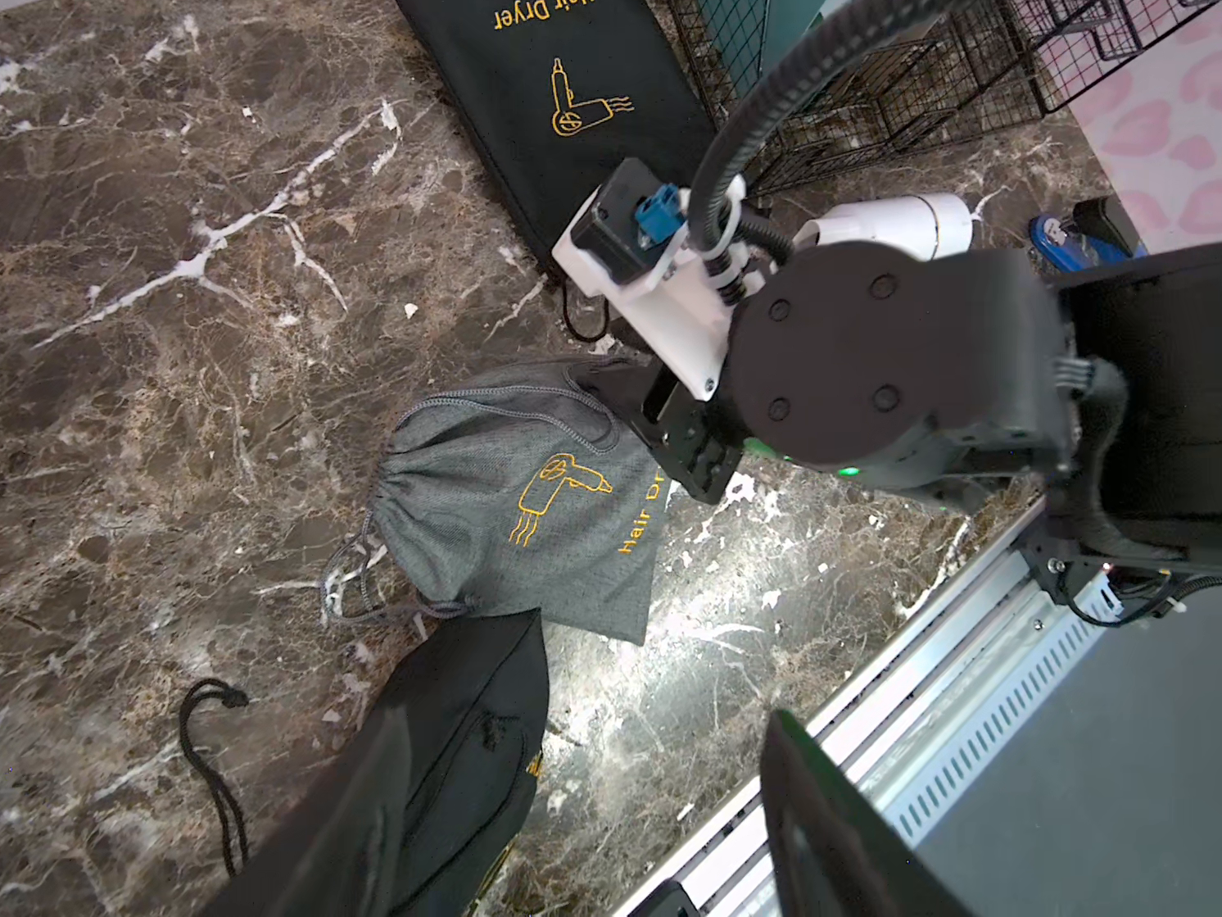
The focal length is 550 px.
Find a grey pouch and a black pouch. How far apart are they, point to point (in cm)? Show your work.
Grey pouch: pixel (525, 492), depth ~ 35.1 cm
Black pouch: pixel (536, 27), depth ~ 43.9 cm
Offset in the image plane ~ 33.7 cm
Depth offset = 43.9 - 35.1 = 8.8 cm
Total distance = sqrt(offset in the image plane**2 + depth offset**2) = sqrt(33.7**2 + 8.8**2) = 34.8 cm
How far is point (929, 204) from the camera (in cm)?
45.5
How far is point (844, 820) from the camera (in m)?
0.07
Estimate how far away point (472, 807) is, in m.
0.29
